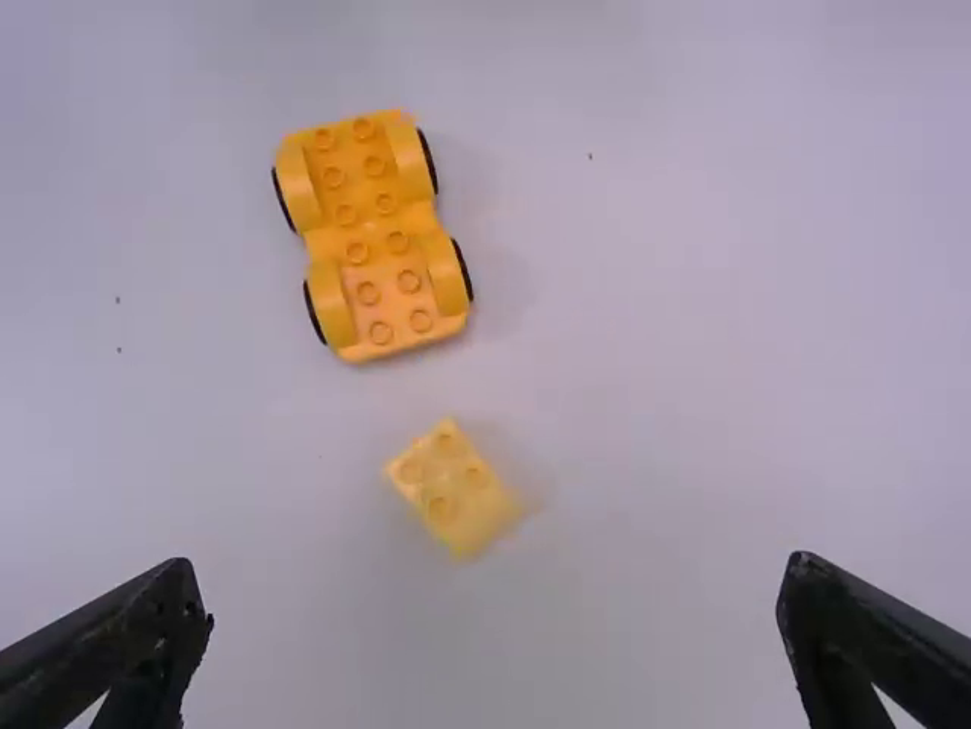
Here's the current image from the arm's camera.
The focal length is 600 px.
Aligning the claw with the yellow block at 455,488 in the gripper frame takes 0.013m left and 0.060m down.
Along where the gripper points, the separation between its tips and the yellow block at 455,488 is 0.107m.
